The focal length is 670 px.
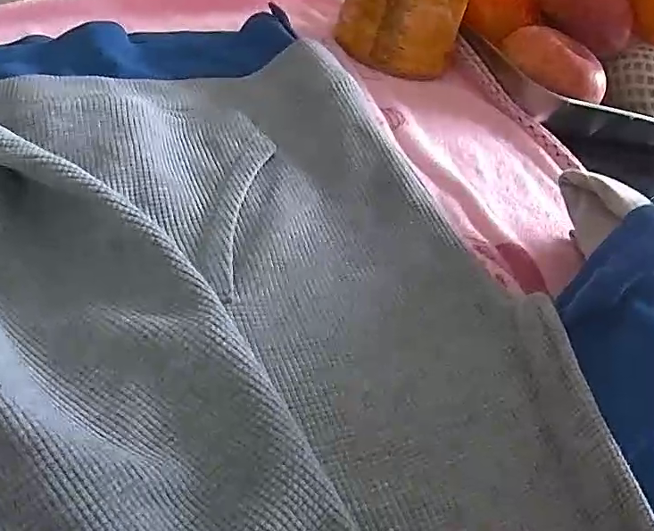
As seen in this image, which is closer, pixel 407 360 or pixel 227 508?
pixel 227 508

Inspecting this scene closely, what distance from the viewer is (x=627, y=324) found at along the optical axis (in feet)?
0.865

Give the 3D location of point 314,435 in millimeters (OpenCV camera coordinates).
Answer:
(-4, 59, 231)

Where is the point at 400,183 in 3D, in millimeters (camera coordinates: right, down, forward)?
(37, -42, 338)

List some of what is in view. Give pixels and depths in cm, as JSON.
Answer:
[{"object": "blue garment", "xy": [78, 55], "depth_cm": 37.5}, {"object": "pink blanket", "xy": [469, 157], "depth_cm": 40.8}]

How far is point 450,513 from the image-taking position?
218 millimetres

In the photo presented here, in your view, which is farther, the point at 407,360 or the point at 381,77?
the point at 381,77

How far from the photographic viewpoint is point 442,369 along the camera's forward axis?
0.865ft

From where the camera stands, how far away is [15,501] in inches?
6.60

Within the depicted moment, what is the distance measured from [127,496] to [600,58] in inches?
18.74

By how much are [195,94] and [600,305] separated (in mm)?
239

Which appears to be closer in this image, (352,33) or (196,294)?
(196,294)

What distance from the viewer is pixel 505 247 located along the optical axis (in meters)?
0.346

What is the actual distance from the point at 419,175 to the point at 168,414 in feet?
0.711

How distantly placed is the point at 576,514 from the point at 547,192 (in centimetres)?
23.2

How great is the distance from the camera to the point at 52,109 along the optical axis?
319mm

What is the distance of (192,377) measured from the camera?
0.741 feet

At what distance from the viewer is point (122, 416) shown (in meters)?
0.212
